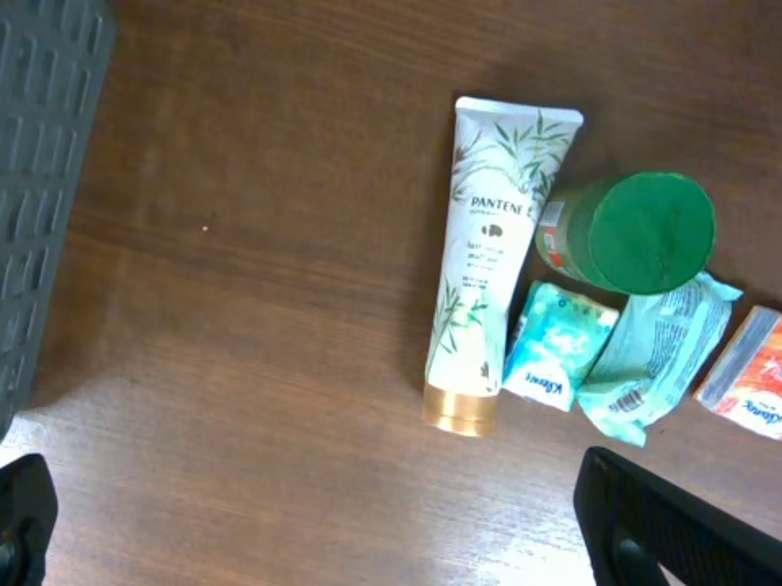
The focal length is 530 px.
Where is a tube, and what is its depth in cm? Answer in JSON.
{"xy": [515, 137], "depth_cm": 32.6}
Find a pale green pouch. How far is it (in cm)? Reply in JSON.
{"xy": [670, 326], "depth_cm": 33.7}
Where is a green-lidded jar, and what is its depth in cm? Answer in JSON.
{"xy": [628, 228], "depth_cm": 27.4}
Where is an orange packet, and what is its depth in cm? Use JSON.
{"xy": [776, 365], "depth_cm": 31.1}
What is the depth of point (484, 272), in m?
0.326
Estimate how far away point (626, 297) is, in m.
0.354
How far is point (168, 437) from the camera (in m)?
0.394
